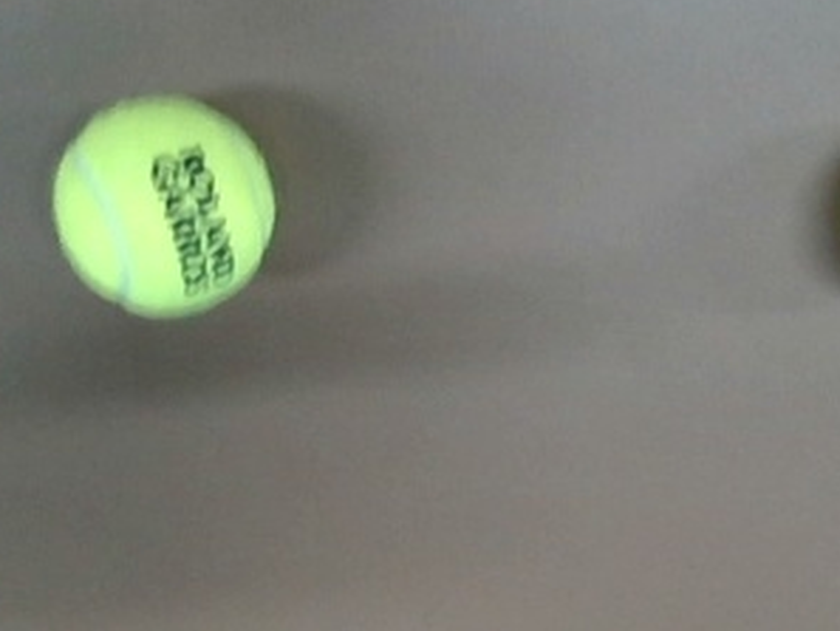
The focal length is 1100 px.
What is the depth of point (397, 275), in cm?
40.1
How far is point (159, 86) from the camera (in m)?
0.369
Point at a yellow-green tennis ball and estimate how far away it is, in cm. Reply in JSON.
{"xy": [165, 193], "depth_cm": 33.5}
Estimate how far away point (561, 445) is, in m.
0.435
